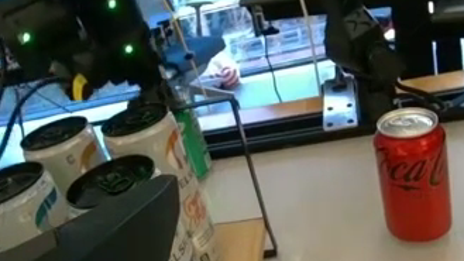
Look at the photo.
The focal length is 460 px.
Input: How far to go forward till I'm level with the Coca-Cola can? I need it in millimeters. Roughly is fine.
Output: Around 271 millimeters
Input: How much left-right adjustment before the fingers are lined up with the Coca-Cola can? I need it in millimeters. Roughly is fine.
Output: Right by 108 millimeters
